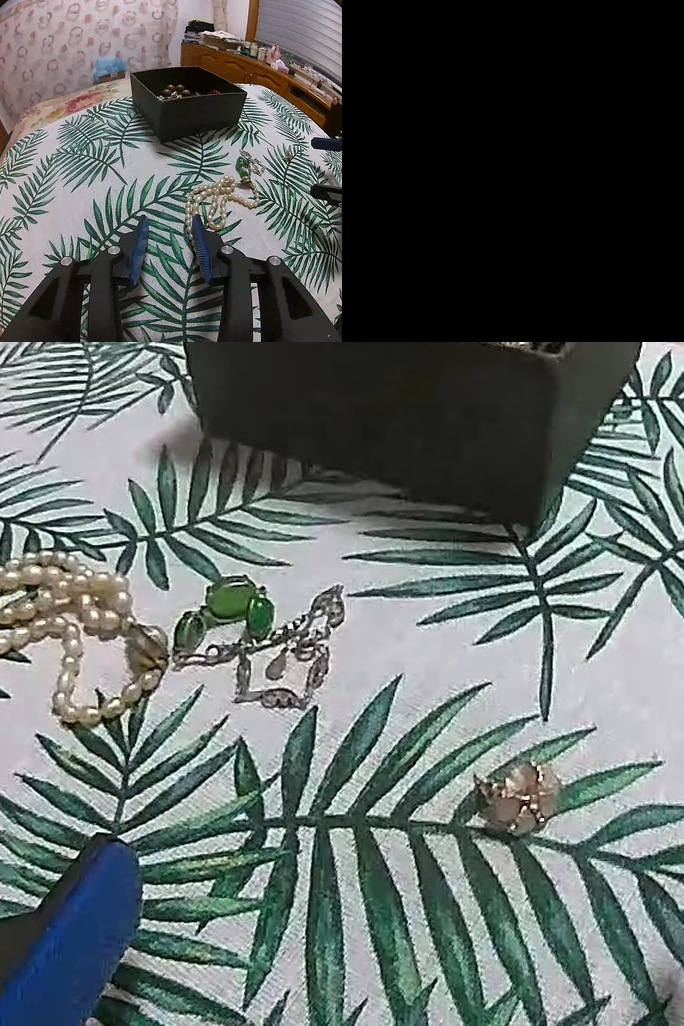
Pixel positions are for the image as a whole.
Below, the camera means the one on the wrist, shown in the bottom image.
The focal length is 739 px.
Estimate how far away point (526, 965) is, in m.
0.130
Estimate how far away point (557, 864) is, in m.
0.144
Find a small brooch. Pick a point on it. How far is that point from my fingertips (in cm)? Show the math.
Where the fingertips would meet: pixel (445, 842), depth ≈ 12.9 cm
Small brooch: pixel (516, 795), depth ≈ 14.6 cm
Ahead = object depth - fingertip depth = 14.6 - 12.9 = 1.7 cm
Right of the fingertips ≈ 1.4 cm
Down from the fingertips ≈ -0.5 cm
Straight-line distance = √(ahead² + right² + down²) = √(1.7² + 1.4² + (-0.5)²) = 2.3 cm
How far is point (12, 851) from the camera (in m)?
0.140
